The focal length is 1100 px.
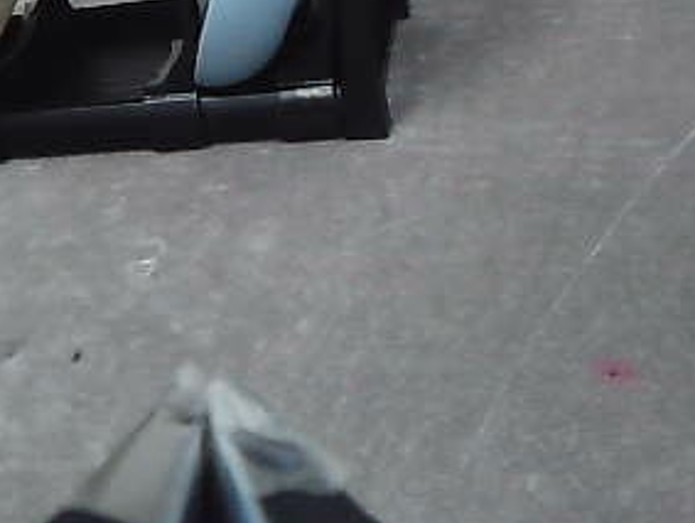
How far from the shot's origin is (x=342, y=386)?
1.043ft

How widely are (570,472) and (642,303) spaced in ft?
0.218

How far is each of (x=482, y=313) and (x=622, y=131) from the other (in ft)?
0.346

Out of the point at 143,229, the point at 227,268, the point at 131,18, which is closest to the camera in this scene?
the point at 227,268

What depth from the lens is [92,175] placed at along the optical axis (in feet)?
1.422

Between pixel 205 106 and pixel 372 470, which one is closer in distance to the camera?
pixel 372 470

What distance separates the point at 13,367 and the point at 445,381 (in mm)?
136

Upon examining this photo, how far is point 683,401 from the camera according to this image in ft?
0.974

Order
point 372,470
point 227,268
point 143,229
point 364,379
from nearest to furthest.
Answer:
point 372,470
point 364,379
point 227,268
point 143,229

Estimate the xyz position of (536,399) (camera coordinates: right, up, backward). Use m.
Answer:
(0.049, -0.036, -0.304)

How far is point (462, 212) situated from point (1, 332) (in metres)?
0.159

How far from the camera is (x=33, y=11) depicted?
50.0 centimetres

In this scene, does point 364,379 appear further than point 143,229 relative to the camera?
No

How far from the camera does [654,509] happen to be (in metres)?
0.272

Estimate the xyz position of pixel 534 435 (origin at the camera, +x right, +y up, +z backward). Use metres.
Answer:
(0.047, -0.044, -0.294)

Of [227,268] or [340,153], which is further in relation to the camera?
[340,153]

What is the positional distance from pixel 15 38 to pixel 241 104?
5.19 inches

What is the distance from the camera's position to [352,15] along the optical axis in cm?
40.3

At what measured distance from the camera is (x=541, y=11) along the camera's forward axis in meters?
0.486

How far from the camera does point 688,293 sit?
0.329 metres

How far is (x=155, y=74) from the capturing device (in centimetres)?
48.3

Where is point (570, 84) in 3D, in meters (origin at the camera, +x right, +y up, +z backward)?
(0.084, 0.068, -0.431)

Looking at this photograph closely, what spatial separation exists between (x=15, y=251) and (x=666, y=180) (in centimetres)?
22.6
